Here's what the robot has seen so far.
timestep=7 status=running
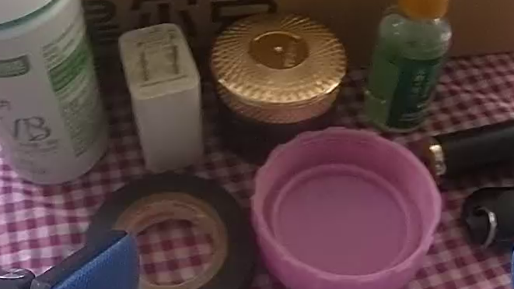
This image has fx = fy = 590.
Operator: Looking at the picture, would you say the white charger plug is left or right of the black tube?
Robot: left
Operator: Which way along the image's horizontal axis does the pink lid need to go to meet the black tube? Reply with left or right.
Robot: right
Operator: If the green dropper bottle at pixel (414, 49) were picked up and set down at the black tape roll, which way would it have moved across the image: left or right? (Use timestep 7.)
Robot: left
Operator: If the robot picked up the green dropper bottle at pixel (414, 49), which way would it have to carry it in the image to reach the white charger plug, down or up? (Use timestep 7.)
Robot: down
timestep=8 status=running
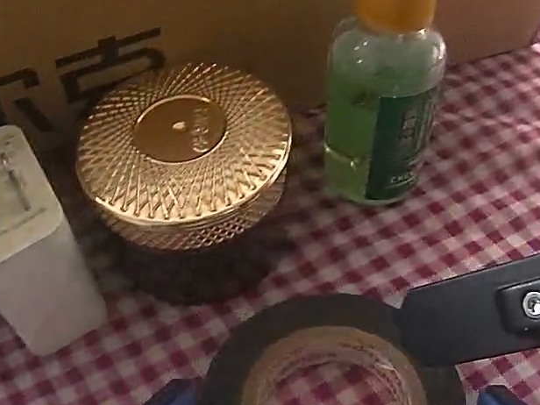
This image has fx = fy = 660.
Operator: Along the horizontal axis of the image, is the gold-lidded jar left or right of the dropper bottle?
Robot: left
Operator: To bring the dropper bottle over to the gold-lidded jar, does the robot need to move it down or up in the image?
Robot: down
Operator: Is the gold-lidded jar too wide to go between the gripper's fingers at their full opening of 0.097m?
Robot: no
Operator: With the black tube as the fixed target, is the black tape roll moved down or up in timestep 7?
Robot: up
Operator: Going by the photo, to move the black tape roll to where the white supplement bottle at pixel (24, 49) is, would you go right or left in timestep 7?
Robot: left
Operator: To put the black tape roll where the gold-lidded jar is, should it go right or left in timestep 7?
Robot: right
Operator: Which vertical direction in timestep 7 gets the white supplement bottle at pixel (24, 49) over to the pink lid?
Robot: down
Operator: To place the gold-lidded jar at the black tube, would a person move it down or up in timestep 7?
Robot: down
